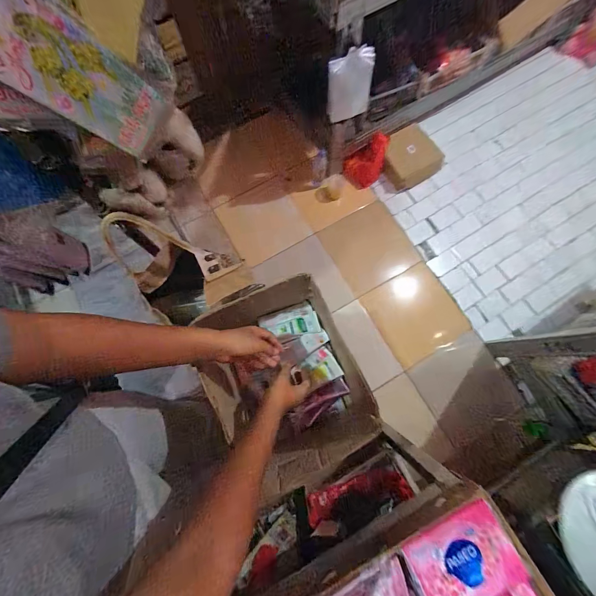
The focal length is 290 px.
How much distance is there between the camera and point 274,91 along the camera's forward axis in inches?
42.99

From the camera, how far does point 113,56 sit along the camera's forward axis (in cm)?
32.1

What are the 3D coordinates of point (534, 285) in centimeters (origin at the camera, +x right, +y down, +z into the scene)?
(115.7, -5.9, 141.5)

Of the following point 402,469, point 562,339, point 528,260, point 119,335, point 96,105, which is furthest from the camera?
point 528,260

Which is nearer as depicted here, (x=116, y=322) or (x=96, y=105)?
(x=96, y=105)

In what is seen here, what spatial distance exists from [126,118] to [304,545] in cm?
106.7

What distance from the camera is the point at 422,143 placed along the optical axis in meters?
1.510

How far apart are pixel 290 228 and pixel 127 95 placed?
1.211 m

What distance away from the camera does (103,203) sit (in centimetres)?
50.5

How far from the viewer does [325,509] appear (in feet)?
2.894

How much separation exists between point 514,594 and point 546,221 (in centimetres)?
161.3

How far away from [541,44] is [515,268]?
54.09 inches

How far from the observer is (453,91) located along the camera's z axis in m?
1.652

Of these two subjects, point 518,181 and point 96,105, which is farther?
point 518,181

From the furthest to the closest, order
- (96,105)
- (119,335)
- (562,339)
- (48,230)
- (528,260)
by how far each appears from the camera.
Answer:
(528,260), (562,339), (48,230), (119,335), (96,105)

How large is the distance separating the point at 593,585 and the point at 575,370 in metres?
0.705

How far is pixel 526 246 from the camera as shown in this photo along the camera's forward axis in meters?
1.462

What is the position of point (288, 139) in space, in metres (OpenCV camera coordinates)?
(-0.047, -0.748, 1.369)

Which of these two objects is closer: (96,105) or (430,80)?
(96,105)

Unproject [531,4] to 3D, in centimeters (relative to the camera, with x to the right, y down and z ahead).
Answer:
(120.3, -151.1, 148.9)

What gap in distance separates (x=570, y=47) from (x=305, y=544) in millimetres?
2753

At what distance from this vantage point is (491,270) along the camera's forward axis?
4.746ft

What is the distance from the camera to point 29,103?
11.73 inches
